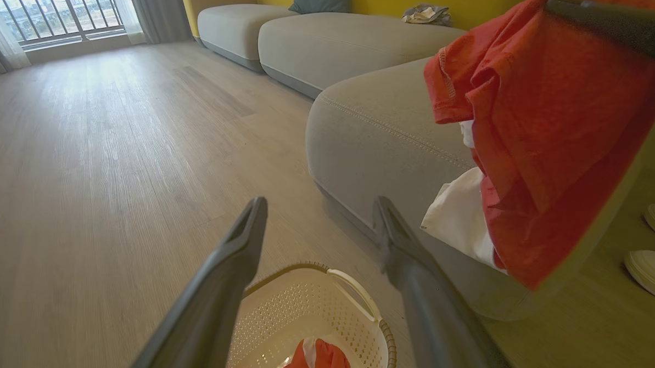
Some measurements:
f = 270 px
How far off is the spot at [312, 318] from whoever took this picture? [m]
0.529
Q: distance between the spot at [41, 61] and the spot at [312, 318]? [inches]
130.6
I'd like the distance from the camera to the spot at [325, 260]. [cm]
65.0
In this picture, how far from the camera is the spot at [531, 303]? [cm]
38.7
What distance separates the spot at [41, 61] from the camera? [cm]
220.5
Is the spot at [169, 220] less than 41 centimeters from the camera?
no
